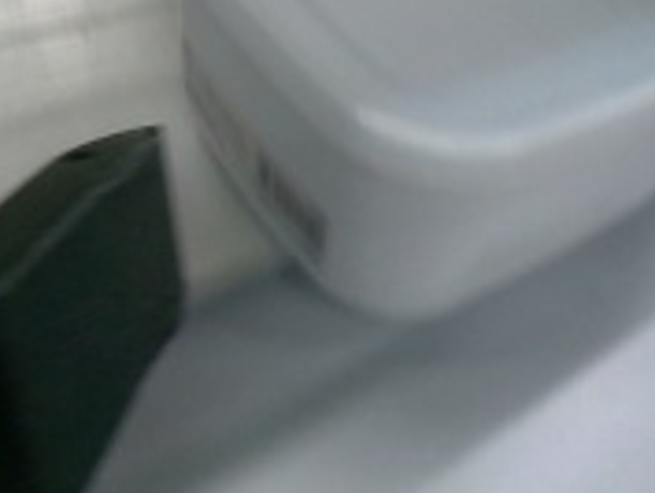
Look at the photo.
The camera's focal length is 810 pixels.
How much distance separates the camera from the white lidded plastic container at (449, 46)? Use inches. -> 6.2 in
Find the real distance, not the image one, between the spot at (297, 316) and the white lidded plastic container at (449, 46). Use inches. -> 3.3 in
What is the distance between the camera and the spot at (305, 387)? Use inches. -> 7.7 in
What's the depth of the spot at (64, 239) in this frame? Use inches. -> 3.2 in
